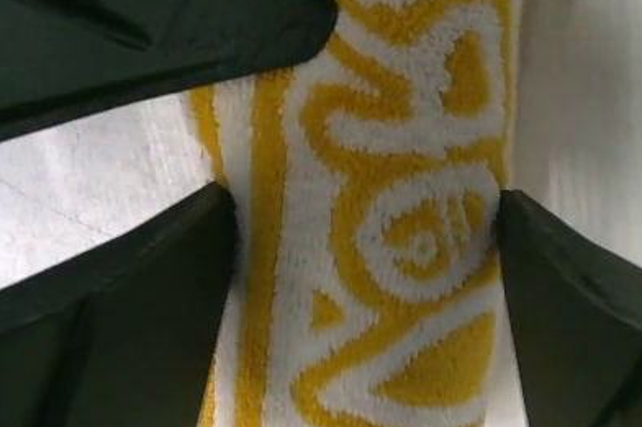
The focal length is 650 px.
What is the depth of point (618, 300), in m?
0.08
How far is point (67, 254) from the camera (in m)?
0.27
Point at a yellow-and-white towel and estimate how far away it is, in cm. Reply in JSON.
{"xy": [361, 159], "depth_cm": 12.4}
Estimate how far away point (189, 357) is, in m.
0.12
